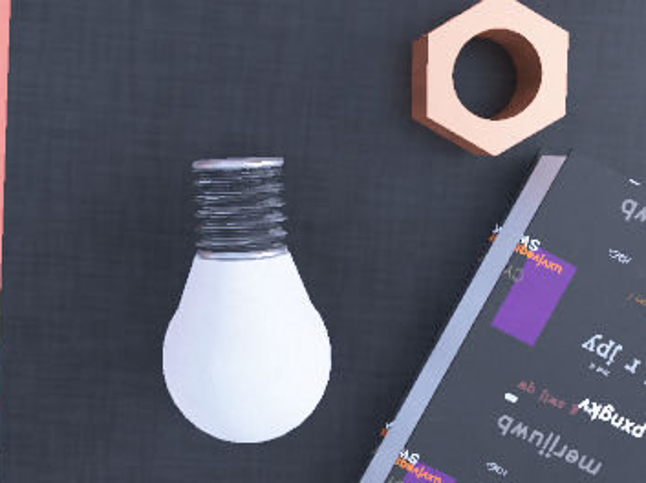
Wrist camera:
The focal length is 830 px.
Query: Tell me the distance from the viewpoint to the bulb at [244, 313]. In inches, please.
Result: 8.3
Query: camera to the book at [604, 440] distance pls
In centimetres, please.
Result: 24.4
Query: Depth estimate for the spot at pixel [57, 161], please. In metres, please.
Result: 0.242
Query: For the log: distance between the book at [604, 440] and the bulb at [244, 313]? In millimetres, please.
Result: 113
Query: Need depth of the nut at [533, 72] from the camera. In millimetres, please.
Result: 240
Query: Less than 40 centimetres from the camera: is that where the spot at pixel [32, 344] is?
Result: yes
